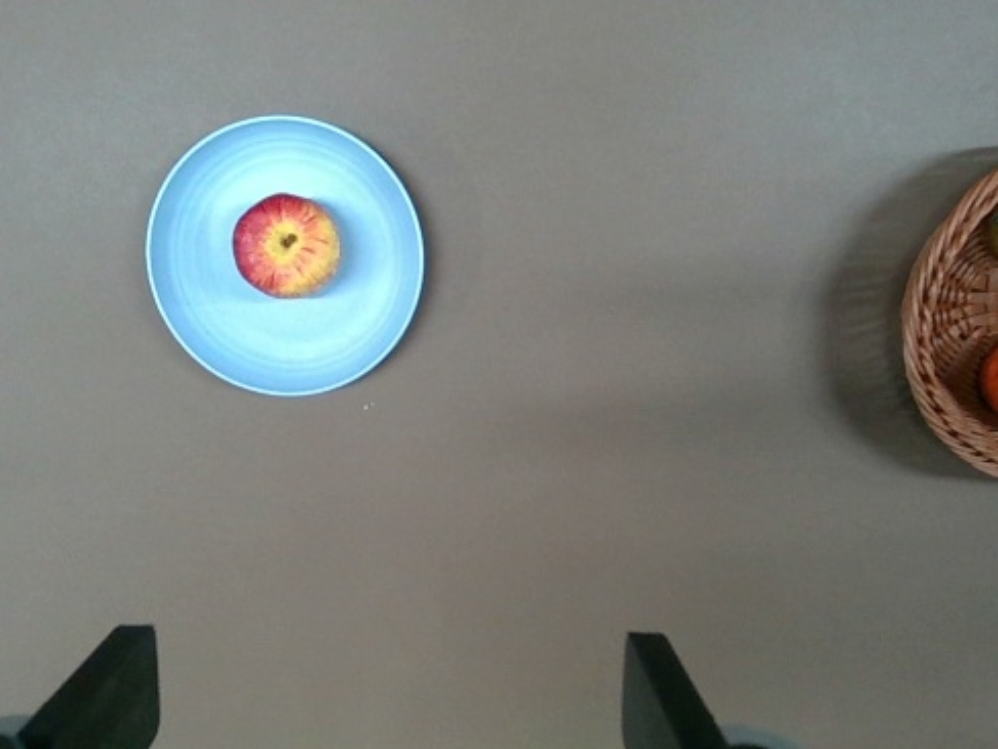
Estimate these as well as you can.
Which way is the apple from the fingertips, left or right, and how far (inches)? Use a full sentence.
Seen from the wrist camera, the apple is offset from the fingertips by 3.7 inches left.

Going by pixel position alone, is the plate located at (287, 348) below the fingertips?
No.

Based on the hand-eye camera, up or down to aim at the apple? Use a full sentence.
Per the wrist feed, pointing the jaws at the apple needs a move up.

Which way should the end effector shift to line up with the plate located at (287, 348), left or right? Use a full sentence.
Relative to the gripper, the plate located at (287, 348) is on the left.

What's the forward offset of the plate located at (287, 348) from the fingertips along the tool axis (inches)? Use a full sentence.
To be level with the plate located at (287, 348), the gripper must still advance 17.1 inches.

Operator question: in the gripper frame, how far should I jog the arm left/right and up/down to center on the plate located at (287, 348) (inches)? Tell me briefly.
The gripper should go 4.2 inches left and 1.8 inches up.

